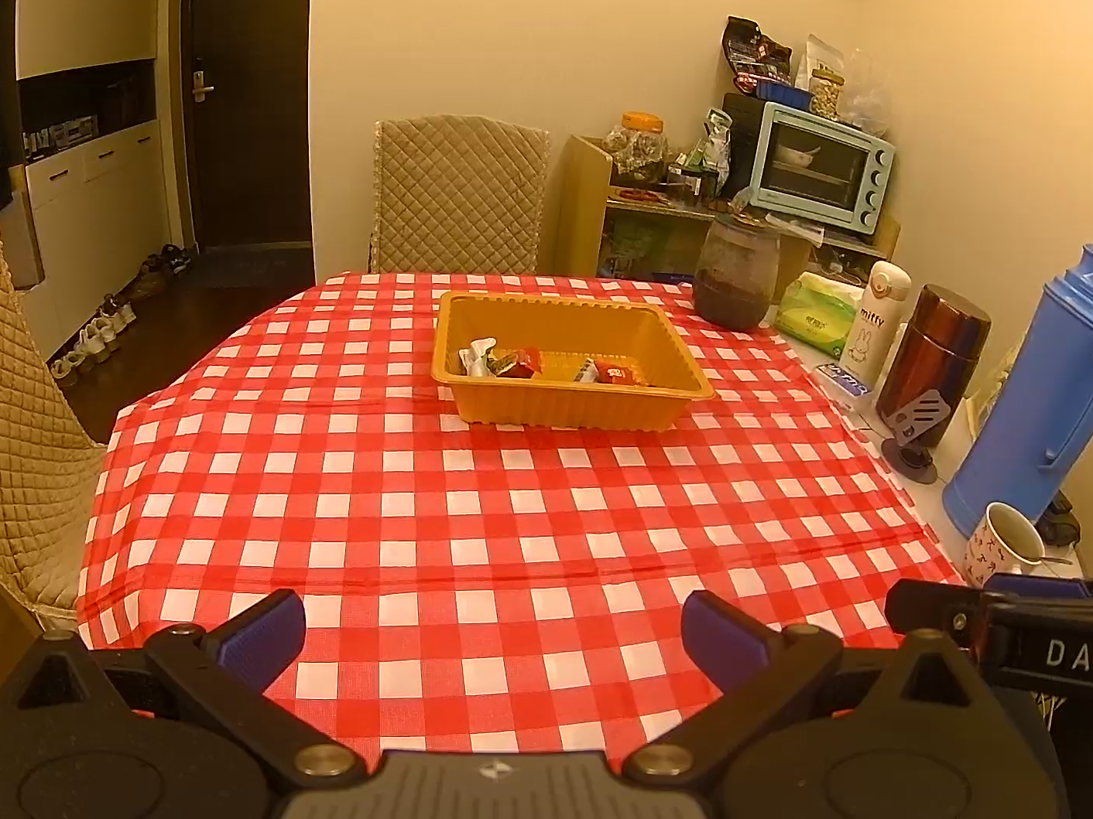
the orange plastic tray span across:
27.4 cm
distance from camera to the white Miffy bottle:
65.6 cm
